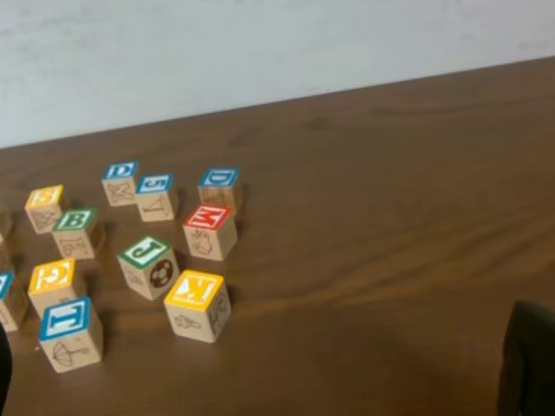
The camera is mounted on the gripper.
If this image were shown on a transparent display and viewed from its back, is the block near (198, 300) to the right or left of the yellow-faced cube near (58, 285)?

Left.

Tap the yellow-faced cube near (58, 285) on its side farthest from the block near (198, 300). Does it scoot right or left as the camera sees it?

Right.

